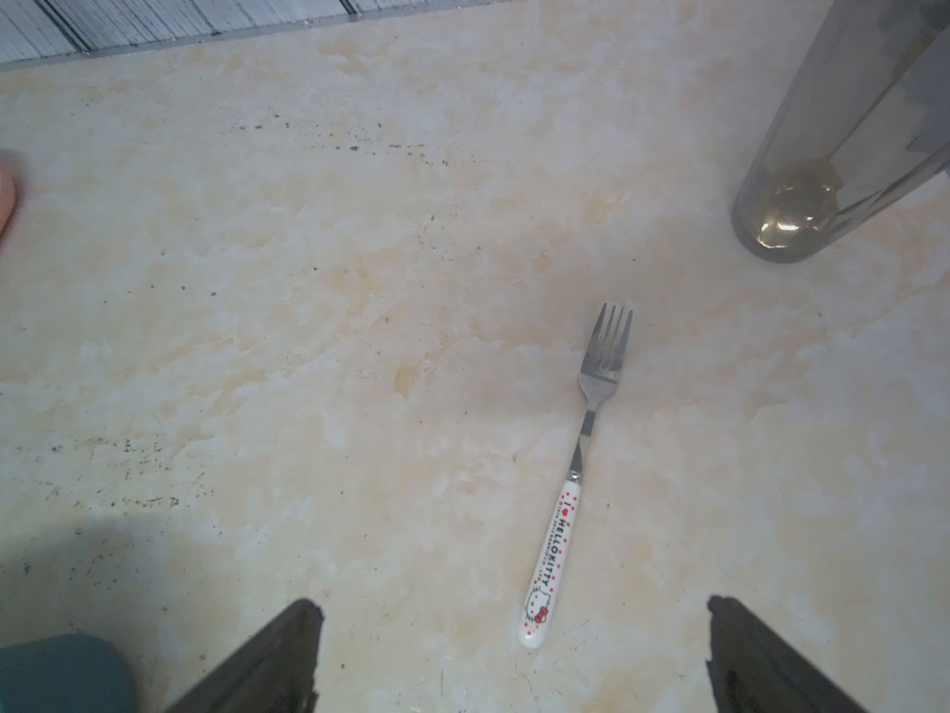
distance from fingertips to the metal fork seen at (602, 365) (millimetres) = 165
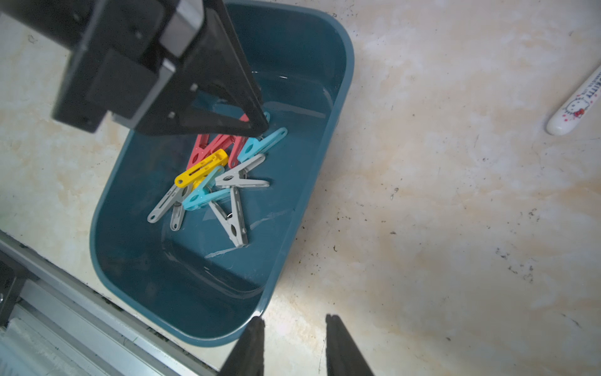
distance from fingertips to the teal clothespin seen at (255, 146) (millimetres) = 161
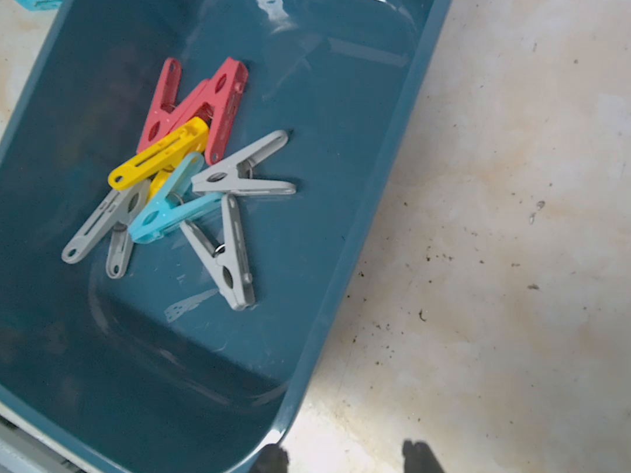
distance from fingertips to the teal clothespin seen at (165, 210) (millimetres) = 163
